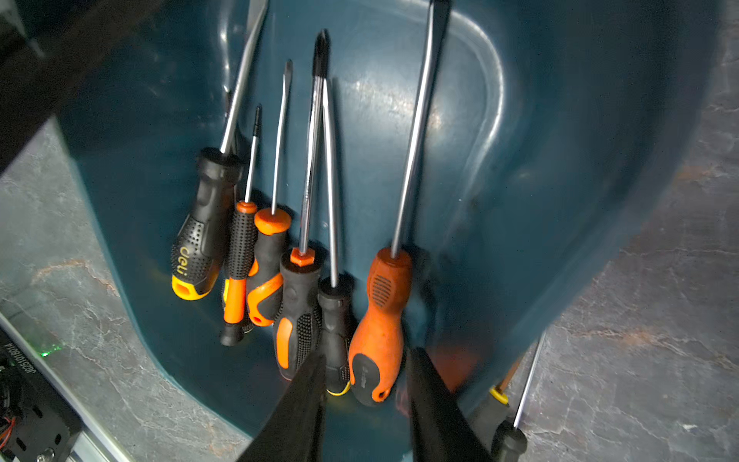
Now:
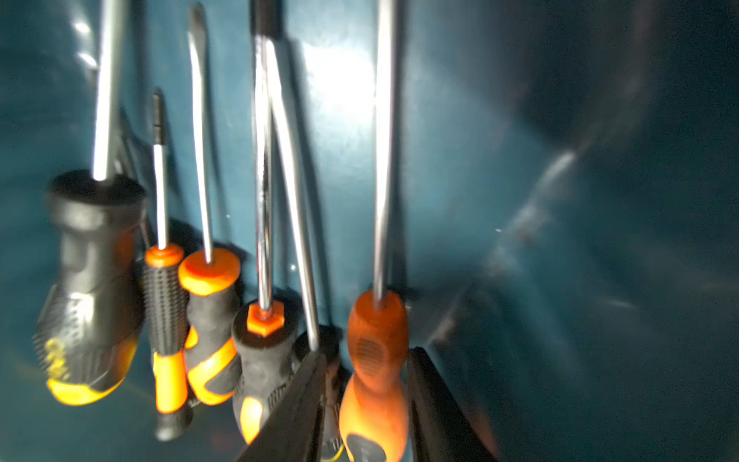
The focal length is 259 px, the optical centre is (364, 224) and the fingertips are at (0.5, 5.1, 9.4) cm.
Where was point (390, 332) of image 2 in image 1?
[399, 272]
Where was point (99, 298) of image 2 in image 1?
[211, 226]
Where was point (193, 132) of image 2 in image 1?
[277, 129]
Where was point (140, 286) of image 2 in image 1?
[229, 226]
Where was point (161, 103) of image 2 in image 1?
[260, 112]
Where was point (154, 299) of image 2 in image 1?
[237, 234]
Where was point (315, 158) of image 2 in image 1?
[343, 147]
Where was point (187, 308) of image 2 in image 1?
[254, 245]
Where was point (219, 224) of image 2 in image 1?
[281, 191]
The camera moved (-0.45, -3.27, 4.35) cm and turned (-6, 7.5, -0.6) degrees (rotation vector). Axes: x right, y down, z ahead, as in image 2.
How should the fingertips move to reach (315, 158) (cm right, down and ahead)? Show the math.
Match in image 1: (343, 147)
Lens distortion: small, but non-square pixels can throw off triangulation
Estimated depth ≈ 8.0 cm
Right of the camera = (x - centre x) * depth / focal length = (315 - 364) * 8.0 / 259 = -1.5 cm
Down from the camera = (y - centre y) * depth / focal length = (158 - 224) * 8.0 / 259 = -2.0 cm
Offset = (right, down, depth) - fingertips = (-1.5, -2.0, 8.0) - (0.5, 5.1, 9.4) = (-2.0, -7.1, -1.4) cm
Between the fingers? no
